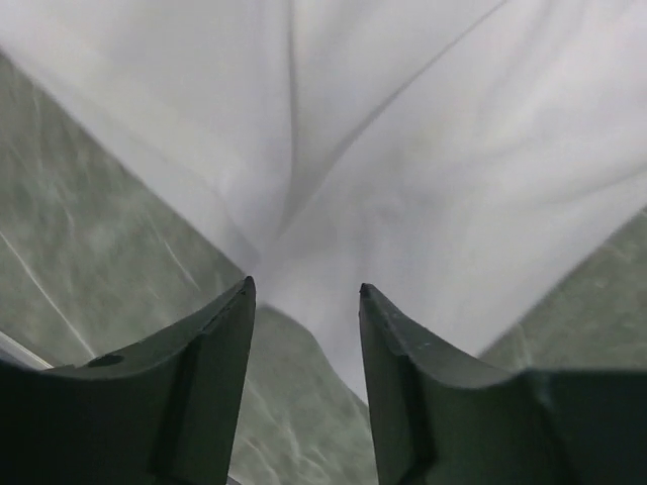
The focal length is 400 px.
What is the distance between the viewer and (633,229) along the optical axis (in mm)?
208

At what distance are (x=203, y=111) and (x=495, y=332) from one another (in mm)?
197

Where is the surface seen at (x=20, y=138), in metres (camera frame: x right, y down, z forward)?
(-0.146, -0.052, 0.190)

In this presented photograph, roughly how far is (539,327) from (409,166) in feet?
0.402

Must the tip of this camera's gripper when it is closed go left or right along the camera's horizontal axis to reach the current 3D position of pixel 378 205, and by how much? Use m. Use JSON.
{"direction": "right", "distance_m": 0.035}

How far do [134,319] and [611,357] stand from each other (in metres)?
0.278

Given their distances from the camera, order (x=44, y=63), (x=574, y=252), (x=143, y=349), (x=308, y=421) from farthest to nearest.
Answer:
(x=308, y=421) → (x=574, y=252) → (x=44, y=63) → (x=143, y=349)

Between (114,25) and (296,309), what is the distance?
0.531ft

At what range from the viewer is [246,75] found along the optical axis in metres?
0.183

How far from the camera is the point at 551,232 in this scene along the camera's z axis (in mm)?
208

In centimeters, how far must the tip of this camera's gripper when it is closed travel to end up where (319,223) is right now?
6.3

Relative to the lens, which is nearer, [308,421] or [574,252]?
[574,252]

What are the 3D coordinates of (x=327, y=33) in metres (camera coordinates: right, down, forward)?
(0.002, -0.096, 0.178)

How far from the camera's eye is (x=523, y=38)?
17.9 centimetres

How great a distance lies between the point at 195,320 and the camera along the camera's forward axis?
0.338ft

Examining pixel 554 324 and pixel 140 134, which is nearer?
pixel 140 134

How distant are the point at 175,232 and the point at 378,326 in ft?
0.459

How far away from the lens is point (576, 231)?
208 mm

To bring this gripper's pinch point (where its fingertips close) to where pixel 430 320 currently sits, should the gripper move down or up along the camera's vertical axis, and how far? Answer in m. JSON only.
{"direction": "down", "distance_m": 0.025}

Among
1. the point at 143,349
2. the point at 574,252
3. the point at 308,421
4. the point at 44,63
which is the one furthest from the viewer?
the point at 308,421

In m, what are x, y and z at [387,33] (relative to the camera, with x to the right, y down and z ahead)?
(0.030, -0.096, 0.178)

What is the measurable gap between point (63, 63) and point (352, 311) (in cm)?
18.6

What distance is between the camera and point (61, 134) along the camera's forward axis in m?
0.190

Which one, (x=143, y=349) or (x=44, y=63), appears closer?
(x=143, y=349)

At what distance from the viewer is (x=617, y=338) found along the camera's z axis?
0.229 metres

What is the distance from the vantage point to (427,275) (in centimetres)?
21.4

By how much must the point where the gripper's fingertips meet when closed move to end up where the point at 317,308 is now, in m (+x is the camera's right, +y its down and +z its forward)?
(0.004, 0.018, 0.070)
